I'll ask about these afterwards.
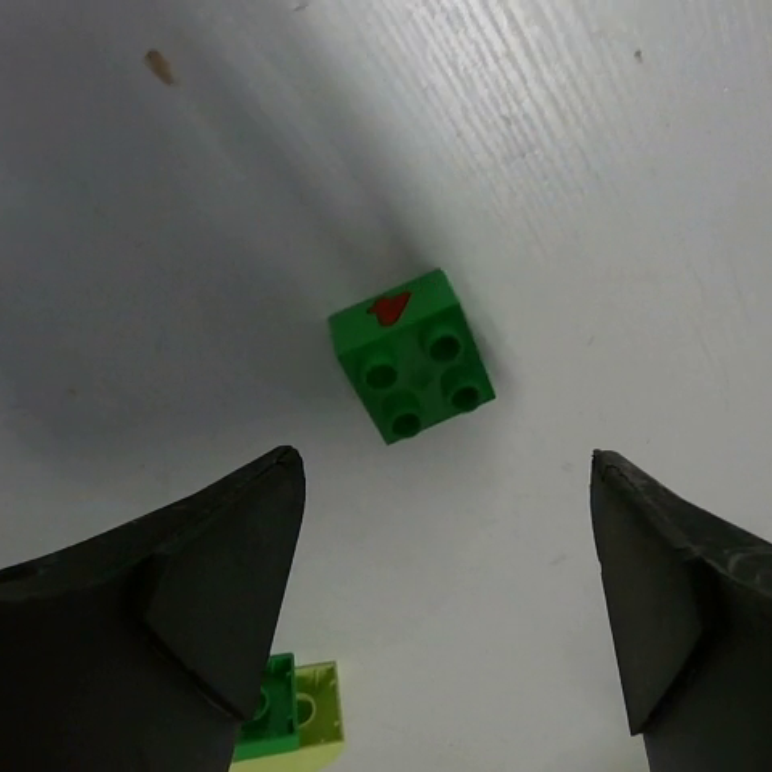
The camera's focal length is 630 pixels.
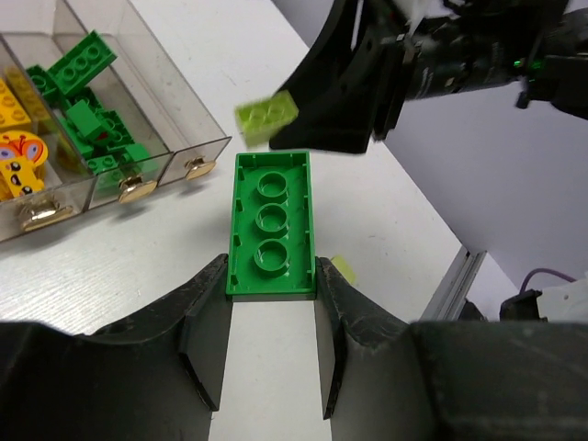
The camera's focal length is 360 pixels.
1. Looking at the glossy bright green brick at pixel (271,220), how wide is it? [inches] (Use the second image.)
1.2 inches
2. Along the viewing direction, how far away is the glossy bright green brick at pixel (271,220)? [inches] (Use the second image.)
5.7 inches
